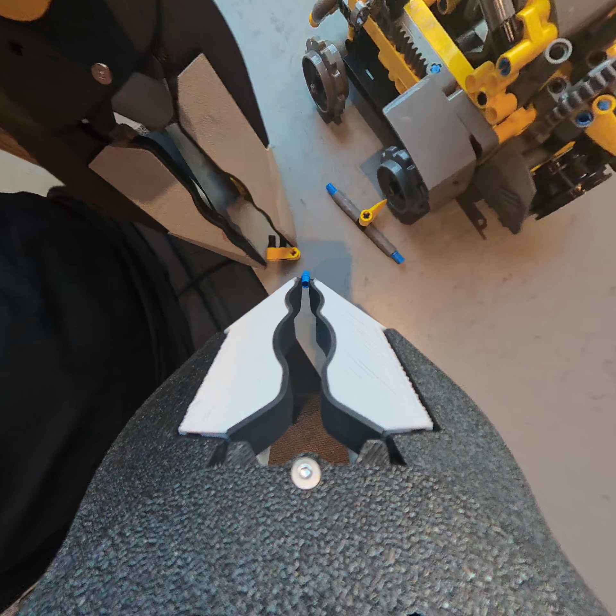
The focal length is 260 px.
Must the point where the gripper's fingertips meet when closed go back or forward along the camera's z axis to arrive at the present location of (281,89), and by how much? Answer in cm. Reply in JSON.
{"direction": "forward", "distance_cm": 3.1}

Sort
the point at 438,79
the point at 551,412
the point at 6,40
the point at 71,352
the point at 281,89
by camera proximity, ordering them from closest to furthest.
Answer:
the point at 6,40, the point at 438,79, the point at 551,412, the point at 281,89, the point at 71,352

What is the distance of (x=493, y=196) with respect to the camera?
0.136 meters

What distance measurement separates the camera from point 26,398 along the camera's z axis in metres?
0.188

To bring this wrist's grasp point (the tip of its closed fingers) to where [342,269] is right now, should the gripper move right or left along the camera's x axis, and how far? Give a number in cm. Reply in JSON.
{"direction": "right", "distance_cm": 2.5}

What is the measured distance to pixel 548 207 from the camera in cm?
12.8

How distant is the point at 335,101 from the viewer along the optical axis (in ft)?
0.516

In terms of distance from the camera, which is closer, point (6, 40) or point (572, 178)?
point (6, 40)

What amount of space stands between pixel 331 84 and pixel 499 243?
5.48 inches

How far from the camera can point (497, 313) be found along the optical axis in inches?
6.42

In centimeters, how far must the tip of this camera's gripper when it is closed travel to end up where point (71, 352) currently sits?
20.4

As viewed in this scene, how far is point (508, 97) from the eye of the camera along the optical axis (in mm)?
105

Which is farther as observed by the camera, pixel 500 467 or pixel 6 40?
pixel 6 40

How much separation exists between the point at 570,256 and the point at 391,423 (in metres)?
0.176

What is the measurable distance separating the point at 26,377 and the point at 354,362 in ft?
0.807

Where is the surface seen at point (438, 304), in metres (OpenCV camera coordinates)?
(0.085, -0.002, 0.169)

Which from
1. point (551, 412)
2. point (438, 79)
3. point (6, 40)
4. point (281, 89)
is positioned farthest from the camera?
point (281, 89)

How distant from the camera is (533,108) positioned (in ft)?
0.360

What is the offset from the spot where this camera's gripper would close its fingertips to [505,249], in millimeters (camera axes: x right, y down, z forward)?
(124, -23, 9)

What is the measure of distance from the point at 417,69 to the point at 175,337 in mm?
286

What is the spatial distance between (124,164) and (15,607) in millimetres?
521

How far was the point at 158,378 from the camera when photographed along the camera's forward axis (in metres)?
0.266

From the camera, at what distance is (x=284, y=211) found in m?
0.154

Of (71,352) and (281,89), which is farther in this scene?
(71,352)

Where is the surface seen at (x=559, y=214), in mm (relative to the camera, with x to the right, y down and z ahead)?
(152, -57, 157)

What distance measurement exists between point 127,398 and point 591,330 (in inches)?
14.04

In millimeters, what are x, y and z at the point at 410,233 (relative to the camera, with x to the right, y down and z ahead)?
(68, -49, 171)
